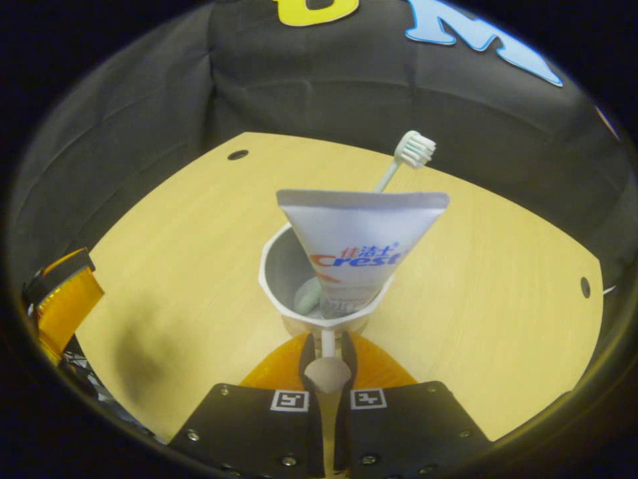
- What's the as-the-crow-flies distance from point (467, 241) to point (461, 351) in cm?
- 23.2 cm.
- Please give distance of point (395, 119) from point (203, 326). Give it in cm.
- 58.1 cm.
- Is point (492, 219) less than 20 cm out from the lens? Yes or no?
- No.
